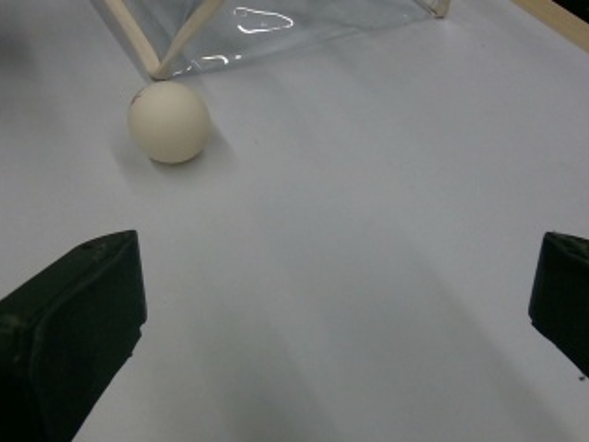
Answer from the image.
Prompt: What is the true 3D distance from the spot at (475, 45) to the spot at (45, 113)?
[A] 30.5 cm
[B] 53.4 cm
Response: A

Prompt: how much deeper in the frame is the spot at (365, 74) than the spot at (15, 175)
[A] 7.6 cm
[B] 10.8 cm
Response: A

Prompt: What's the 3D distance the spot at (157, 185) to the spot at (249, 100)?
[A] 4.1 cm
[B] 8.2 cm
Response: B

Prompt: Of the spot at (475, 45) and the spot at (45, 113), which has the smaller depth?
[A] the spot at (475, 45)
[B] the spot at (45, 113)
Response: B

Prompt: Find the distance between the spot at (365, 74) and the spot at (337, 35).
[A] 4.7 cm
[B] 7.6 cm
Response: A

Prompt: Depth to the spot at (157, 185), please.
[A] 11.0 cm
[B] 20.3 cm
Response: B

